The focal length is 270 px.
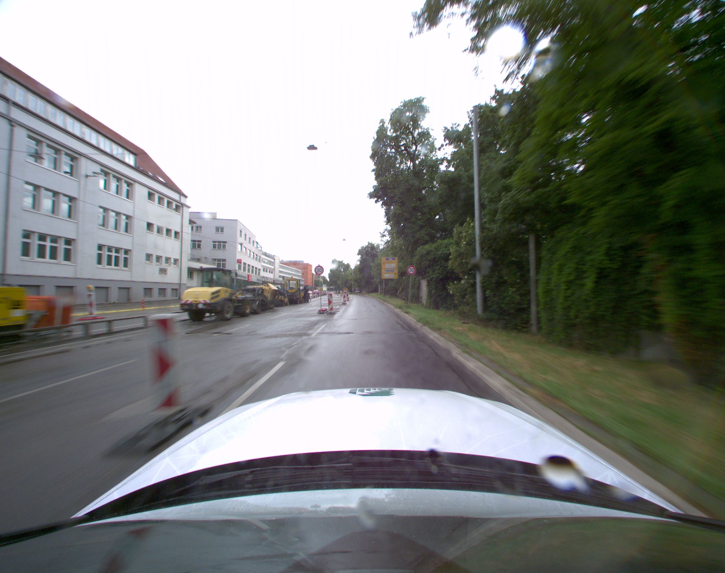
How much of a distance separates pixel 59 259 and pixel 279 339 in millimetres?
28546

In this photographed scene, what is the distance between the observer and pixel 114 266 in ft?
93.5

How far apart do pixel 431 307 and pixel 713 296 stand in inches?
539

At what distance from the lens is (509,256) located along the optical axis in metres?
13.1

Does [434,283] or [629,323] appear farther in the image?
[434,283]

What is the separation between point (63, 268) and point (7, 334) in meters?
24.2

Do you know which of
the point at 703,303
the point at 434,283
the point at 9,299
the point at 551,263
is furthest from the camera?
the point at 434,283

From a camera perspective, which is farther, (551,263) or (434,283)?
(434,283)

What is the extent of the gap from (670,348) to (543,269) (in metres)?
4.99

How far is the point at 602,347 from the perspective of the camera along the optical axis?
27.1 feet

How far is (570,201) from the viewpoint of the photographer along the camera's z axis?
6687 mm

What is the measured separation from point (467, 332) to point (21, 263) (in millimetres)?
31976

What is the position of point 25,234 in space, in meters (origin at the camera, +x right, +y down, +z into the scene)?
(-26.82, -3.93, 21.28)

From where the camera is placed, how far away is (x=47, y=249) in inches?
887

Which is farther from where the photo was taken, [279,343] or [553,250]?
[553,250]

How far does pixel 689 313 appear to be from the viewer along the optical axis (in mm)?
5407

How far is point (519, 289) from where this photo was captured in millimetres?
12837

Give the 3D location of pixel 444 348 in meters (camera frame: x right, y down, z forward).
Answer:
(1.86, 1.51, 6.55)

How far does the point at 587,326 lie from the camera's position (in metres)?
8.46

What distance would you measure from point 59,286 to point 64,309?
72.3 ft

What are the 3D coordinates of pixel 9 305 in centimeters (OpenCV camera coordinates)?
(-922, 51, 698)

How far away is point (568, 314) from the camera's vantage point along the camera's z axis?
9.08m

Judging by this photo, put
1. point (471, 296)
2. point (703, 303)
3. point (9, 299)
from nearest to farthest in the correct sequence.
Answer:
point (703, 303), point (9, 299), point (471, 296)
